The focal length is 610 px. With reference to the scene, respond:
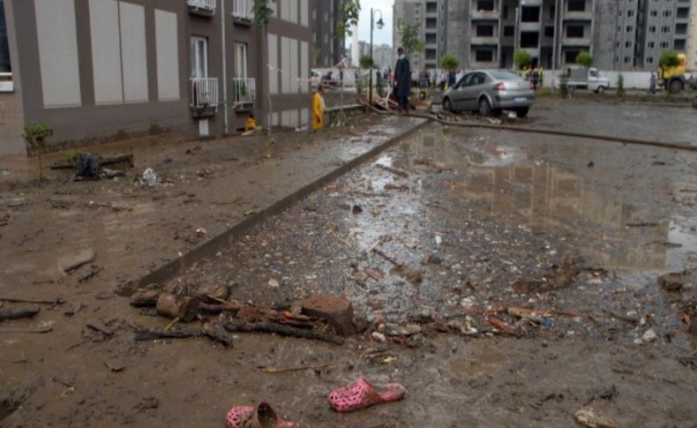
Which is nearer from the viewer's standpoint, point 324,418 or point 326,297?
point 324,418

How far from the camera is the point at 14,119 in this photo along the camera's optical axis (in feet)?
39.0

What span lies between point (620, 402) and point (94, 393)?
2769 mm

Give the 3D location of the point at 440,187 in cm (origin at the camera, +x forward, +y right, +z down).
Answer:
(937, 143, -41)

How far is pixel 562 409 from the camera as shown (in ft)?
10.3

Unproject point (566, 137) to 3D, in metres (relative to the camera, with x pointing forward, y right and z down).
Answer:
(16.20, 5.84, -2.05)

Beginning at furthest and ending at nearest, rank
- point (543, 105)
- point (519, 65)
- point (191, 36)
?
point (519, 65), point (543, 105), point (191, 36)

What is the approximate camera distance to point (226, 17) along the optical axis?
66.9ft

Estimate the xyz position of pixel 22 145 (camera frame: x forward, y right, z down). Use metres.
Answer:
(12.03, -6.48, -1.37)

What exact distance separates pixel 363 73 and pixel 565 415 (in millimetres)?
30244

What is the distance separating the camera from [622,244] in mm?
6316

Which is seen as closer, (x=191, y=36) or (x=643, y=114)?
(x=191, y=36)

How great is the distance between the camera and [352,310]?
4.13m

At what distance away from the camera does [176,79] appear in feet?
57.5

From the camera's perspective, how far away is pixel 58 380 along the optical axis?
3.25m

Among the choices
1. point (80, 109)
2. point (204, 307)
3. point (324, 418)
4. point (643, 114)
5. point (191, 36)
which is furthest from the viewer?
point (643, 114)

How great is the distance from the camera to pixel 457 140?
15.7 m

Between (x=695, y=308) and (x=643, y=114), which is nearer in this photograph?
(x=695, y=308)

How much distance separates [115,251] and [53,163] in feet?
20.4

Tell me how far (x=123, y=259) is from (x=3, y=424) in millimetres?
2232

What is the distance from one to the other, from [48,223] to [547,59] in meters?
81.1

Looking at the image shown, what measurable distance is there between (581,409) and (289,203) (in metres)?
5.18

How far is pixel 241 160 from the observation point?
11188 millimetres
